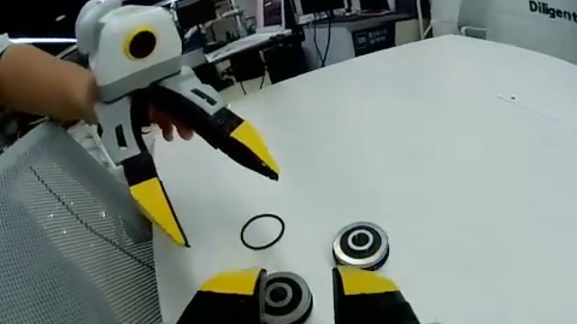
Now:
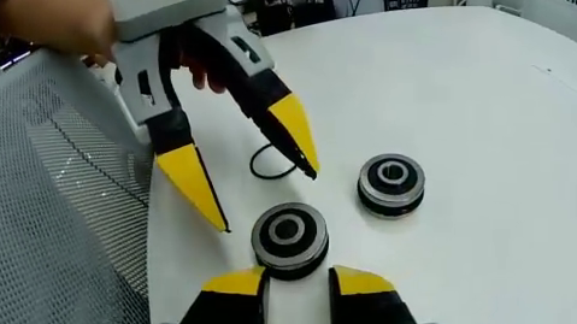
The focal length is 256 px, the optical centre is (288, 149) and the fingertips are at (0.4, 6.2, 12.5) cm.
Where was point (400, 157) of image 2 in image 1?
[367, 225]
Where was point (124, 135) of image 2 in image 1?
[122, 204]
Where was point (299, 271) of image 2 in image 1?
out of view
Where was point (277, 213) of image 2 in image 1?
[270, 281]
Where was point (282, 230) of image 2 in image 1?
[275, 295]
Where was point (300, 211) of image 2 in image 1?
[288, 279]
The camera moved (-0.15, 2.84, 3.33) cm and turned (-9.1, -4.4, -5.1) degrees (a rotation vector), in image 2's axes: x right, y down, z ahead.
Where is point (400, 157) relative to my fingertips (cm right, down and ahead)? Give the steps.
Same point in image 1: (367, 225)
Lens distortion: too large to triangulate
Estimated depth ~ 15.8 cm
Right of the camera ~ 7.4 cm
Down from the camera ~ 0.5 cm
From the fingertips = (right, down, depth) - fingertips = (7.4, 0.5, 15.8) - (0.4, 6.2, 12.5) = (7.0, -5.7, 3.3) cm
If I closed now, would that point be between the fingertips? no
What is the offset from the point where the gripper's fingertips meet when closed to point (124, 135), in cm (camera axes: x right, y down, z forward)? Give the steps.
Same point in image 1: (122, 204)
Lens distortion: too large to triangulate
Estimated depth ~ 25.3 cm
Right of the camera ~ -19.1 cm
Down from the camera ~ -1.6 cm
From the fingertips = (right, down, depth) - fingertips = (-19.1, -1.6, 25.3) - (0.4, 6.2, 12.5) = (-19.5, -7.8, 12.8) cm
If I closed now, would that point be between the fingertips? no
